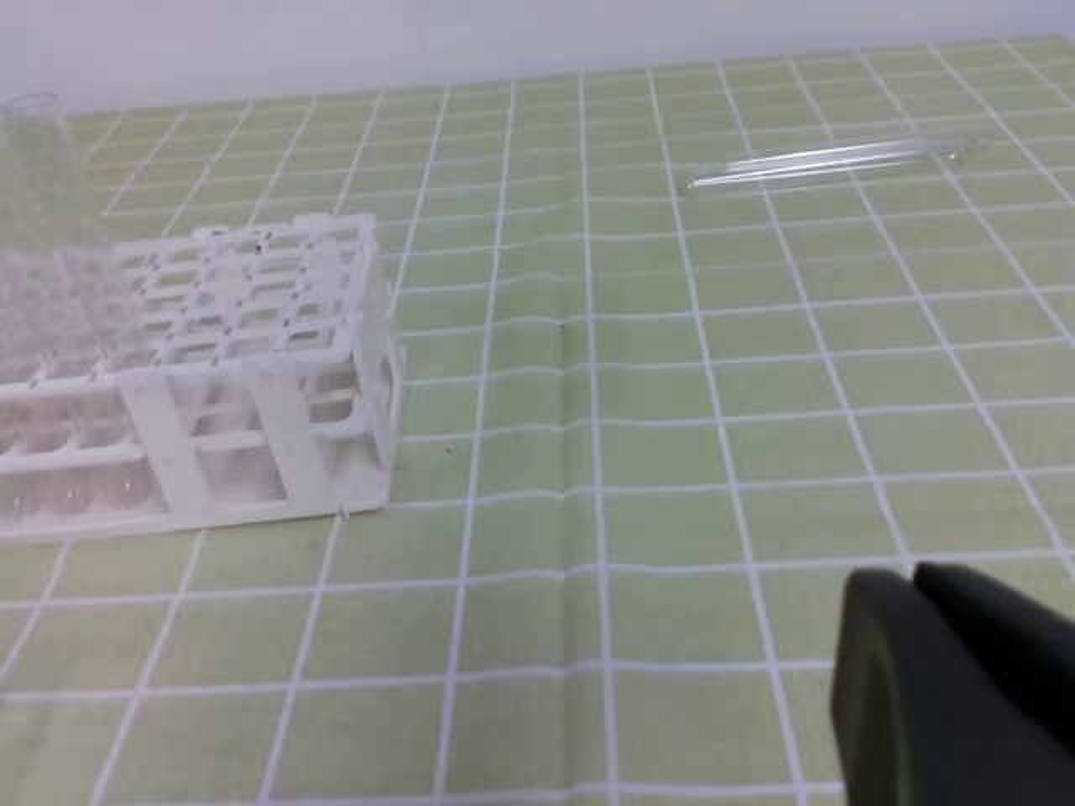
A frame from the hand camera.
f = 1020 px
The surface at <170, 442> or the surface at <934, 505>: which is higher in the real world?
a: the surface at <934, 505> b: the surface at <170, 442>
b: the surface at <170, 442>
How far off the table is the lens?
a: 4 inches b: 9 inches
b: 9 inches
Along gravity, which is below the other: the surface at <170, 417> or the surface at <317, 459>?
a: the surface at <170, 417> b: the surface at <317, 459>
b: the surface at <317, 459>
